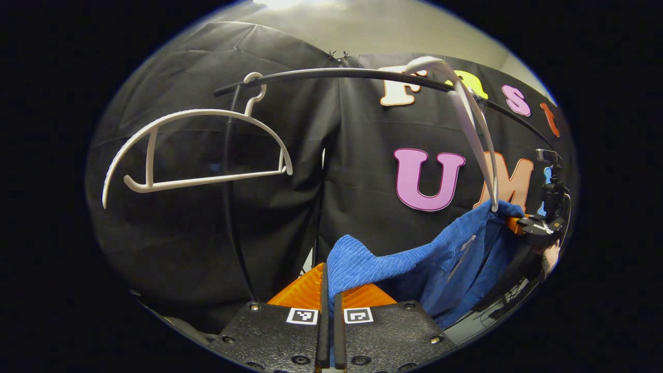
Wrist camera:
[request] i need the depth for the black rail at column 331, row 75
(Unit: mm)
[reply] 170 millimetres
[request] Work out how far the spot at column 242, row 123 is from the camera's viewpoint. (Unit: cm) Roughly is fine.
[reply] 44 centimetres
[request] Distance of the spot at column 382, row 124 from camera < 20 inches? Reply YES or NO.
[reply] NO
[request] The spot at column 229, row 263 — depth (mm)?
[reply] 440 millimetres
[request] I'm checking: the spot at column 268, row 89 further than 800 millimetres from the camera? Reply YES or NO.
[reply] NO
